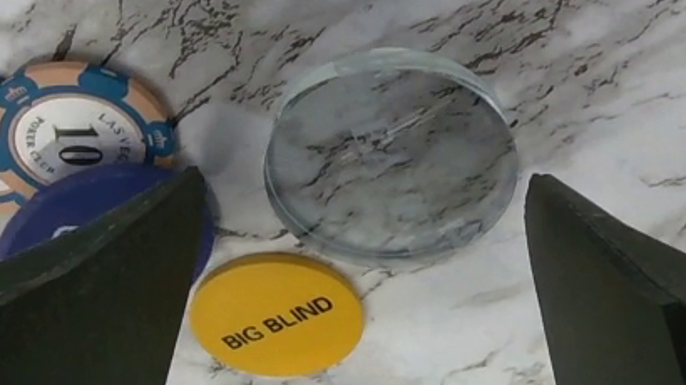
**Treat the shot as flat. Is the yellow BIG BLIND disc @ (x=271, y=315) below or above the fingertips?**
below

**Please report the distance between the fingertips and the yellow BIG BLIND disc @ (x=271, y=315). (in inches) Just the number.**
2.2

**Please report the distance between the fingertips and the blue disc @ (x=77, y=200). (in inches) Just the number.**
2.5

